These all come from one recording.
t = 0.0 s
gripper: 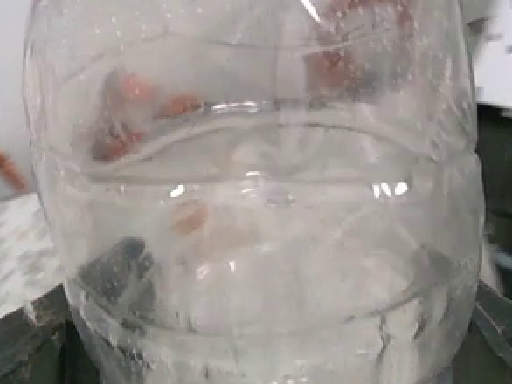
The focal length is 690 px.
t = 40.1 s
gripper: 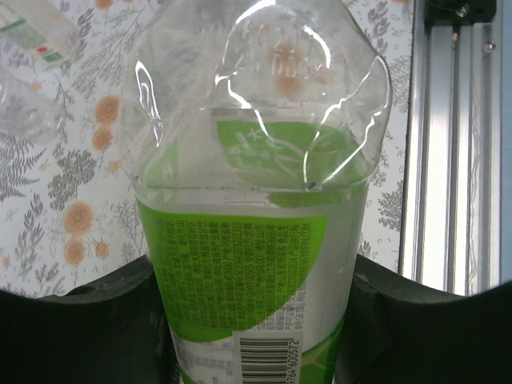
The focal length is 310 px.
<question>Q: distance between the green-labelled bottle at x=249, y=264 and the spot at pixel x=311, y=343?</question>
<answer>I'd say 2.9 cm.</answer>
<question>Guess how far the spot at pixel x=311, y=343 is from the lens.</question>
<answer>7.7 cm from the camera.</answer>
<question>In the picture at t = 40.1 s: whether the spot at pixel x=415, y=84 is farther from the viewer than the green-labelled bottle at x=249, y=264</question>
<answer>Yes</answer>
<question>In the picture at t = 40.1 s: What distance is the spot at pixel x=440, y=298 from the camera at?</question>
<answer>Looks like 6.7 cm.</answer>
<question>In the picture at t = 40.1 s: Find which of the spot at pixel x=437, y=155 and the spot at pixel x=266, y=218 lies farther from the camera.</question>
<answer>It would be the spot at pixel x=437, y=155.</answer>
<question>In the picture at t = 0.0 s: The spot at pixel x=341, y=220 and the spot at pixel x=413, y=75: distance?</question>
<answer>Around 1.9 cm.</answer>
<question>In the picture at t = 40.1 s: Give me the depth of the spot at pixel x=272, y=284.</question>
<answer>The depth is 6.8 cm.</answer>
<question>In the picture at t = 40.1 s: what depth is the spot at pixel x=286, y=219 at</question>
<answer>Depth: 6.1 cm.</answer>
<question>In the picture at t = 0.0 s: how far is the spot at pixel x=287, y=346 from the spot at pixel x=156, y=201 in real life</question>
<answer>Straight line: 2.2 cm.</answer>
